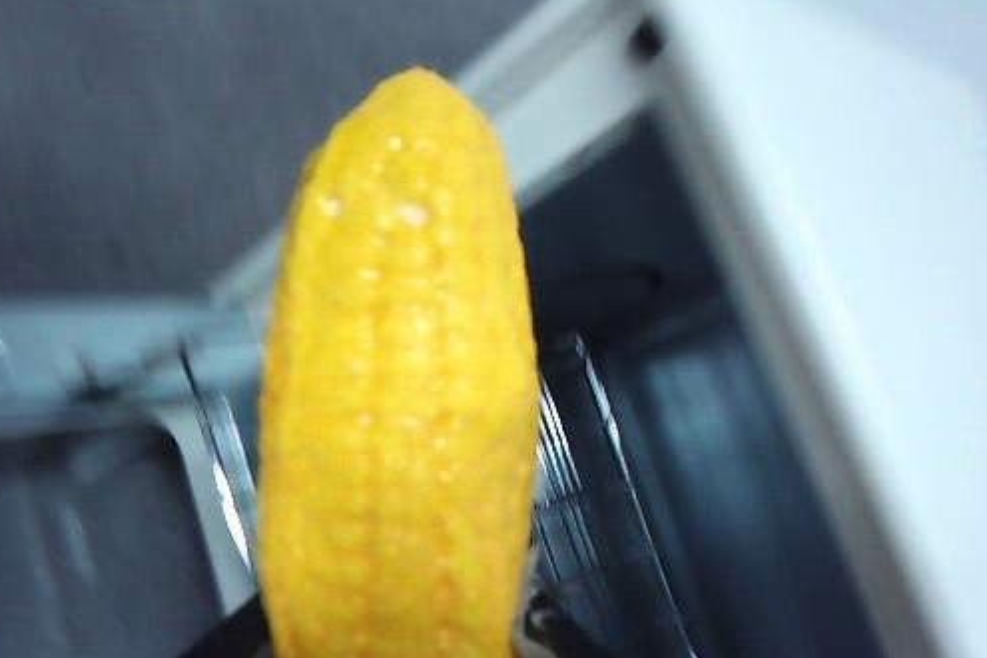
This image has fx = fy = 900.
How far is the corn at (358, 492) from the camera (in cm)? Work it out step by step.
Real span ≈ 3.2 cm
Edge pixels: (258, 492), (533, 492)
Span in the image = 533 − 258 = 275 px
Depth = focal length × real span ÷ span in the image = 900 × 3.2 ÷ 275 = 10.5 cm
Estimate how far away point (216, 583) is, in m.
0.286
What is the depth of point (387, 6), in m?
0.469
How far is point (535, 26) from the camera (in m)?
0.190
